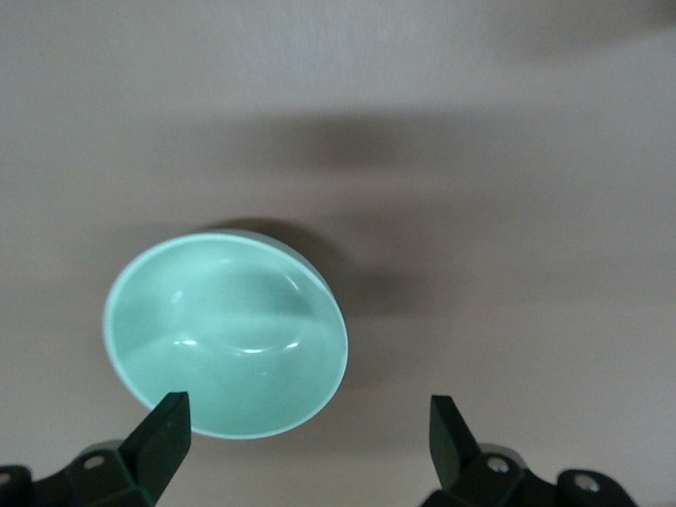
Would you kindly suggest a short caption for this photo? Mint-green bowl near a black gripper
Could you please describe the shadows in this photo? Soft and blurry-edged
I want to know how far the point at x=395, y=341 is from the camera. 11.5 inches
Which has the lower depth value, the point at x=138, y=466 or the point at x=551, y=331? the point at x=138, y=466
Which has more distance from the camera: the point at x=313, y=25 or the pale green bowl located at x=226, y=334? the pale green bowl located at x=226, y=334
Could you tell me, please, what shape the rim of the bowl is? The rim is round, looking slightly oval from this angle.
